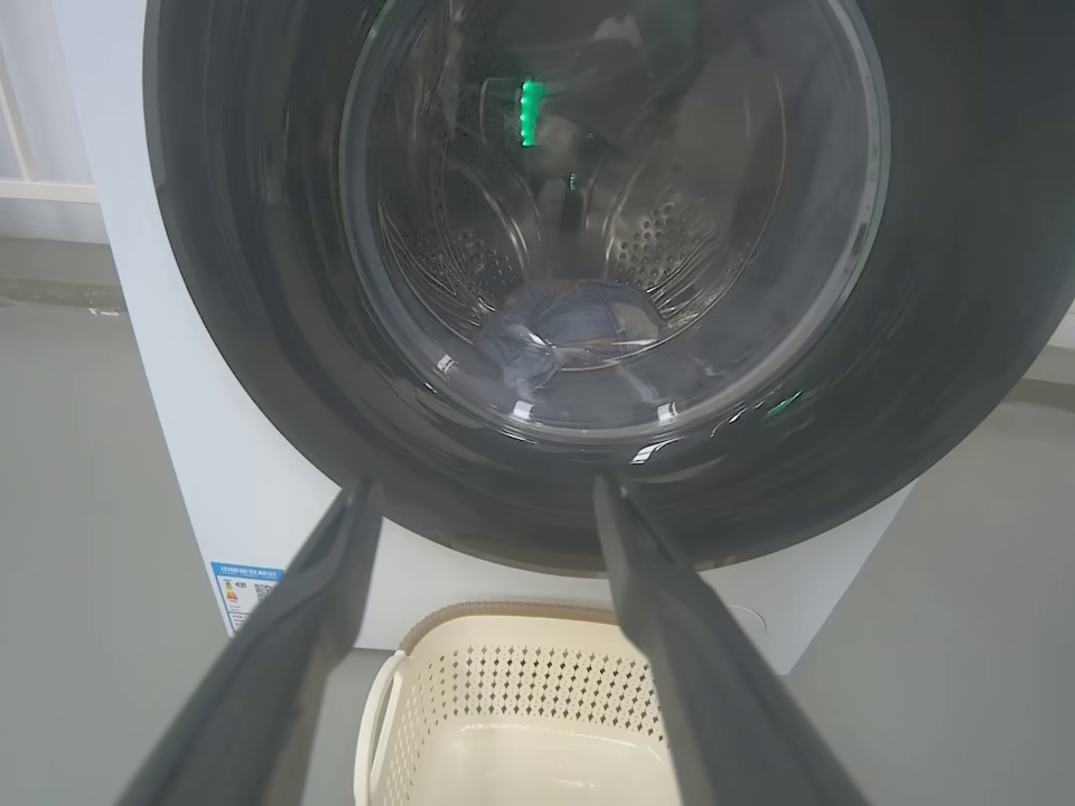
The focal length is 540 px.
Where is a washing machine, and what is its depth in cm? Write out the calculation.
Pixel: (376, 203)
Edge pixels: (137, 336), (1048, 336)
Size in the image = 1048 - 137 = 911 px
Physical size ≈ 57.0 cm
Distance = focal length · physical size / size in the image = 540 · 57.0 / 911 = 33.8 cm
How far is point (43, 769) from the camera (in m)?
0.454
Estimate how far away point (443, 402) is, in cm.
38.4
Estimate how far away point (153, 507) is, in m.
0.731
